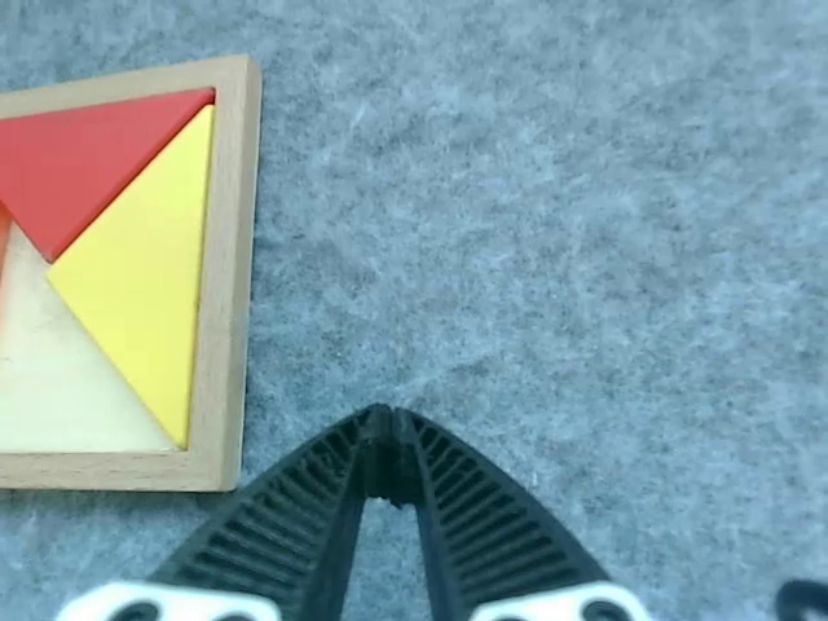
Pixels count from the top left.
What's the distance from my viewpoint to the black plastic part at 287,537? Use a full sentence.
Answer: Measured from the camera, the black plastic part at 287,537 is 3.5 inches away.
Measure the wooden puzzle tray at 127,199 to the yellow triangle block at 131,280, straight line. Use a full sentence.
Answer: Between the wooden puzzle tray at 127,199 and the yellow triangle block at 131,280, the distance is 0.9 inches.
